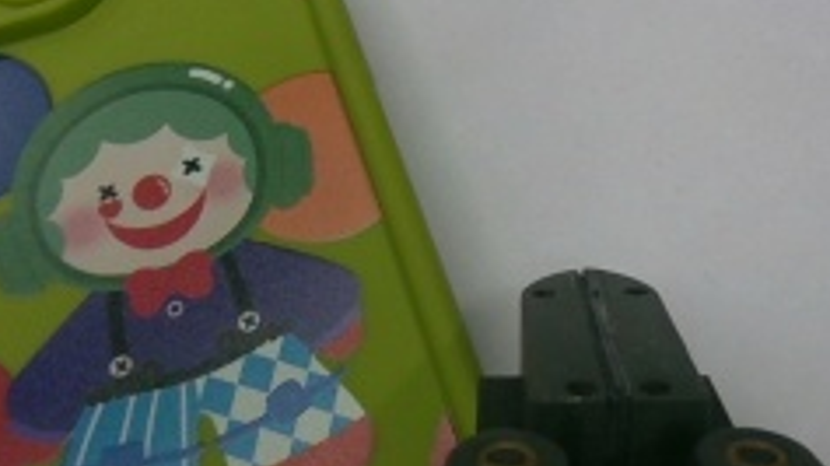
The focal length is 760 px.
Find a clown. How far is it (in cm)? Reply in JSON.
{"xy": [162, 162], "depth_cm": 12.0}
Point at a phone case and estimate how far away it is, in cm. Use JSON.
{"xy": [180, 345], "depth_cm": 10.9}
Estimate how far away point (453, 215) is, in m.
0.129
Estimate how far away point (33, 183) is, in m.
0.120
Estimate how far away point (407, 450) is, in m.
0.093
